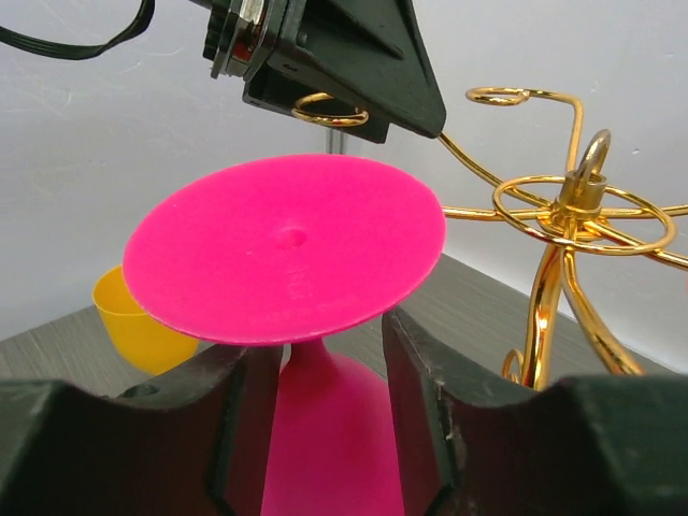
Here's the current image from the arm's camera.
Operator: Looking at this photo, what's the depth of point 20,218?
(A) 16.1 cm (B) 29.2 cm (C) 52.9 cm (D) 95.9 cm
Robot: (C)
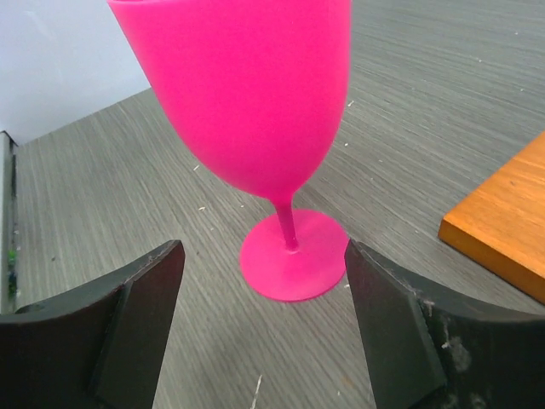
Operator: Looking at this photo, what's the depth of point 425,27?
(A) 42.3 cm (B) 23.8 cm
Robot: (A)
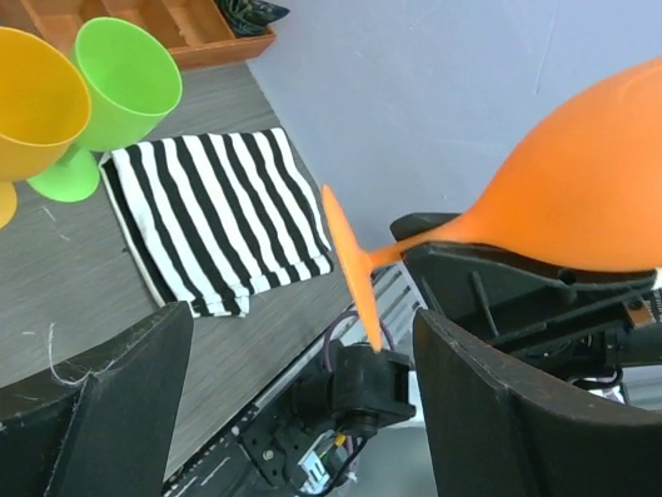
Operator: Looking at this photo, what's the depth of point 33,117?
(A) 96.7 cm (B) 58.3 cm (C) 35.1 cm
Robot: (C)
